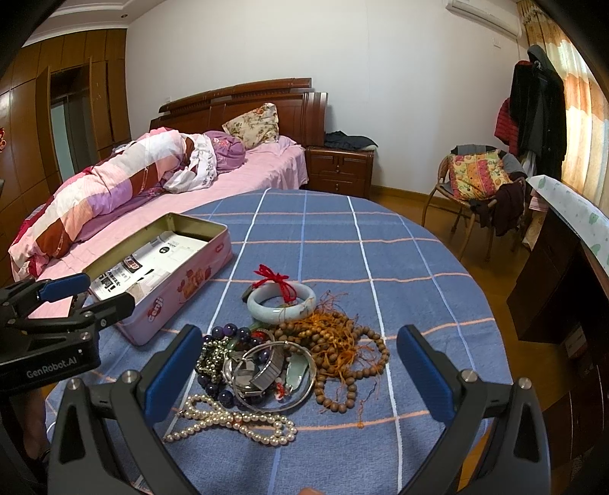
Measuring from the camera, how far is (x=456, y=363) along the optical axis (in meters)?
0.170

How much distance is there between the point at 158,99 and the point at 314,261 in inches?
119.25

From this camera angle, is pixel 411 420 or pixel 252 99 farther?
pixel 252 99

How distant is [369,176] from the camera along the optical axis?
162.8cm

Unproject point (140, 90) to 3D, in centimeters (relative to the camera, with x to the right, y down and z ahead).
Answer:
(-200.1, -217.6, 186.8)

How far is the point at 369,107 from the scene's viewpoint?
162.4cm

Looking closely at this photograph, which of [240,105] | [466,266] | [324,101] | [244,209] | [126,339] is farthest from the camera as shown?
[240,105]

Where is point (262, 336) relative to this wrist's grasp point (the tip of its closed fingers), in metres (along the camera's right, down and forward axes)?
(-0.033, 0.033, 0.076)

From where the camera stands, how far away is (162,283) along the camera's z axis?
8.58 inches

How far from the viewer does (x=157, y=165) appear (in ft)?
2.944

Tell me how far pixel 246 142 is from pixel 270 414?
178.5 cm

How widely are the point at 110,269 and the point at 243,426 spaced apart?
0.978ft

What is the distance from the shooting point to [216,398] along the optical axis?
16.6 centimetres

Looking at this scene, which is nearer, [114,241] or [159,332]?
[159,332]

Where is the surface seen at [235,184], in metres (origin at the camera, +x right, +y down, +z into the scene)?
(-0.298, -0.367, 1.056)

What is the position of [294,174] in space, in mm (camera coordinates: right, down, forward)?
(-18, -578, 1495)

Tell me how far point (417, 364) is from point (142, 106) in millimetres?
3460

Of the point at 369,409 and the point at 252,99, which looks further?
the point at 252,99

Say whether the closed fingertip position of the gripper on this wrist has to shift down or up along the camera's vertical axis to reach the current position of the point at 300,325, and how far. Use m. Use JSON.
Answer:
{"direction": "down", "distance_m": 0.022}

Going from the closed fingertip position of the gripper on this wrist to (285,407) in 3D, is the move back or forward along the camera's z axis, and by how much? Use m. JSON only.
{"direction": "forward", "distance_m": 0.033}

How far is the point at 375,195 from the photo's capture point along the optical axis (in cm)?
200.7

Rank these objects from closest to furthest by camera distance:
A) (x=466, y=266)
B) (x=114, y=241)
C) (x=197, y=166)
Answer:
(x=114, y=241) → (x=197, y=166) → (x=466, y=266)

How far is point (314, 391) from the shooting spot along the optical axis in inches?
6.93

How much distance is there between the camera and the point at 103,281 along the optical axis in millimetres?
258

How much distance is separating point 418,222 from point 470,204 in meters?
0.627

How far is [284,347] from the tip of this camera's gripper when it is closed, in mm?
69

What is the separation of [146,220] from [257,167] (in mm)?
741
